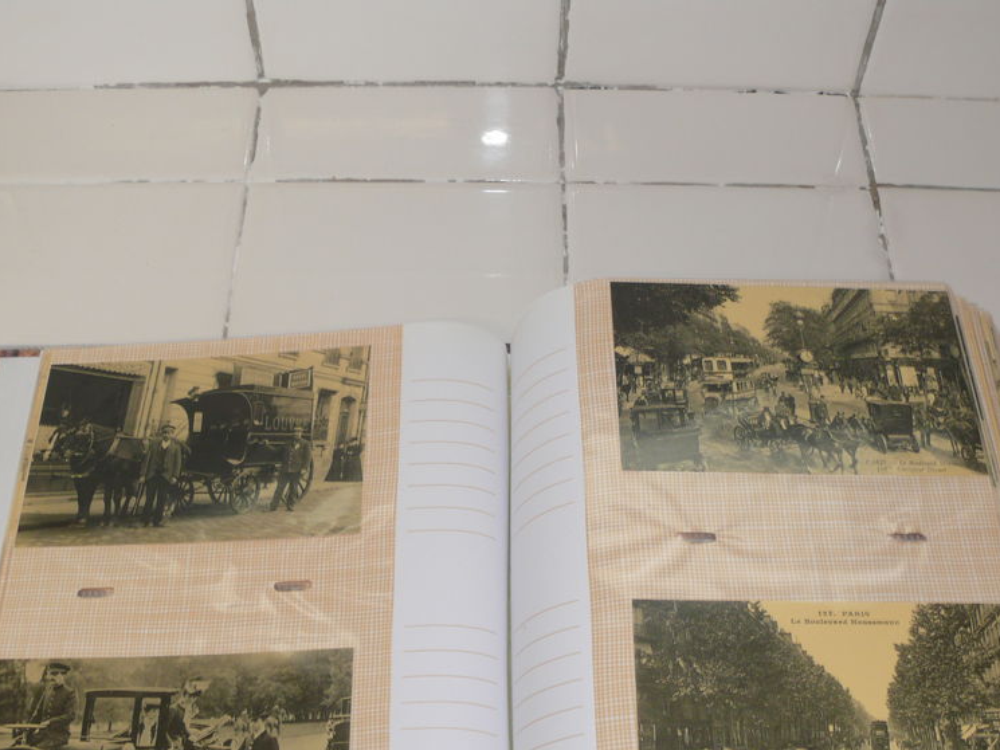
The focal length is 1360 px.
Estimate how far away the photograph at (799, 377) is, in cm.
53.4
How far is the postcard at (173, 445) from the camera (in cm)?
55.7
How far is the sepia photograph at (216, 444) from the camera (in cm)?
55.7
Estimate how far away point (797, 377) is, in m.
0.533
